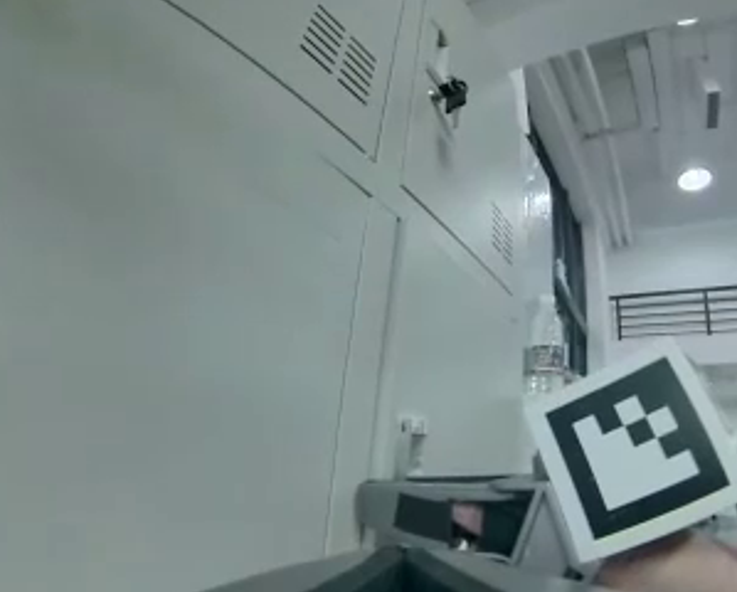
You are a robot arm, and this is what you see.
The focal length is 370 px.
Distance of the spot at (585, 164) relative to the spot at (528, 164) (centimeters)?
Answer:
Looks like 464.2 cm.
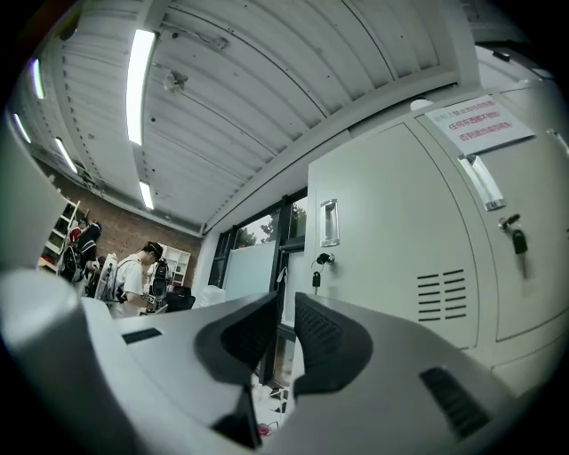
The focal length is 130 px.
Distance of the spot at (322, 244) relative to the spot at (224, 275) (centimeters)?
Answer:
Looks like 285.6 cm.
